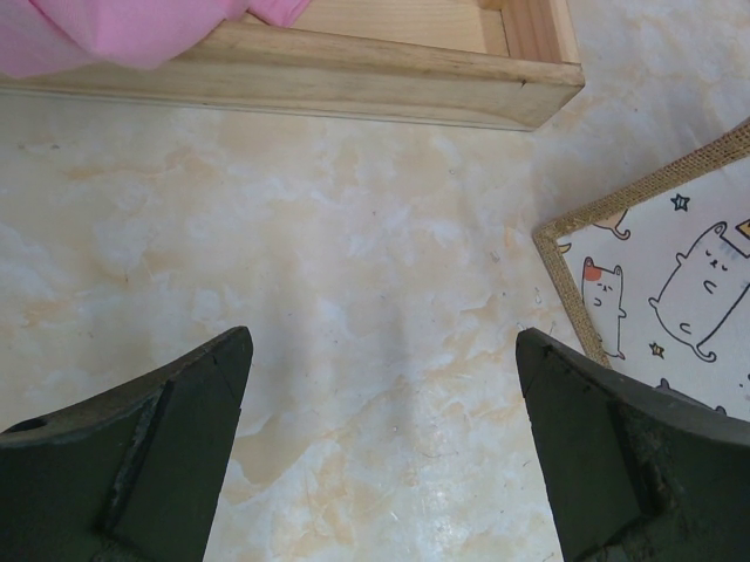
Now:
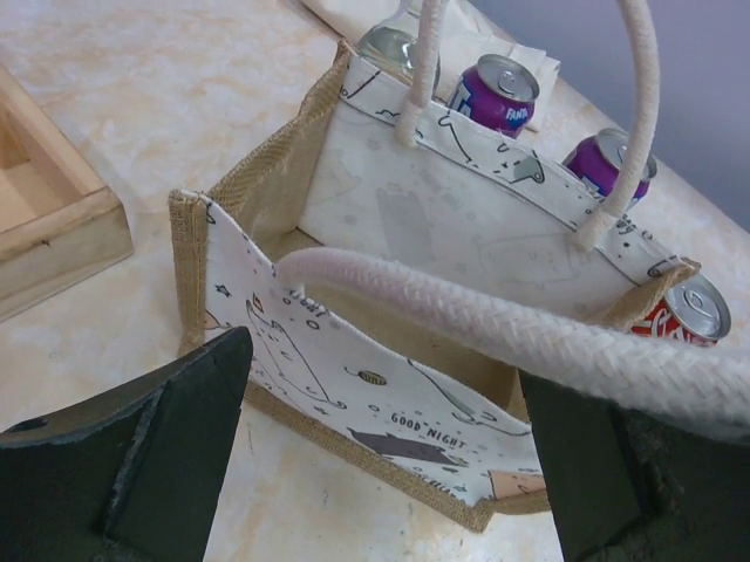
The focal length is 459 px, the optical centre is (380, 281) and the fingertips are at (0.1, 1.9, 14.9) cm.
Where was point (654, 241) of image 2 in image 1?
out of view
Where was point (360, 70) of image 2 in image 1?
out of view
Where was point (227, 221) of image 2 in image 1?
out of view
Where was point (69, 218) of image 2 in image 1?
[547, 73]
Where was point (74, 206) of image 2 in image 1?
[553, 66]
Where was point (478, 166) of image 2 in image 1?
out of view
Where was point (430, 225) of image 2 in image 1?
out of view
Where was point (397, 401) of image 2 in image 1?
out of view
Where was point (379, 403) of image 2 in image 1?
out of view
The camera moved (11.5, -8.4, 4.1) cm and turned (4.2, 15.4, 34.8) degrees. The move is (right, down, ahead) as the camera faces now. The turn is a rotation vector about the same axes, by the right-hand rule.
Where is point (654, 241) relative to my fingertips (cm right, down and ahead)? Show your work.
In image 1: out of view, so can't triangulate
Depth by eye: about 23.1 cm
Right of the camera = (x - centre x) * depth / focal length = (654 - 380) * 23.1 / 459 = 13.8 cm
Down from the camera = (y - centre y) * depth / focal length = (241 - 281) * 23.1 / 459 = -2.0 cm
Offset = (right, down, depth) - fingertips = (13.8, -2.0, 23.1) - (0.1, 1.9, 14.9) = (13.7, -3.9, 8.2) cm
If I closed now, would that point be between the fingertips? no
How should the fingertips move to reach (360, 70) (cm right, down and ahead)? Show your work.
In image 1: out of view, so can't triangulate
Depth by eye: about 23.3 cm
Right of the camera = (x - centre x) * depth / focal length = (360 - 380) * 23.3 / 459 = -1.0 cm
Down from the camera = (y - centre y) * depth / focal length = (70 - 281) * 23.3 / 459 = -10.7 cm
Offset = (right, down, depth) - fingertips = (-1.0, -10.7, 23.3) - (0.1, 1.9, 14.9) = (-1.1, -12.6, 8.4) cm
If I closed now, would that point be between the fingertips? no
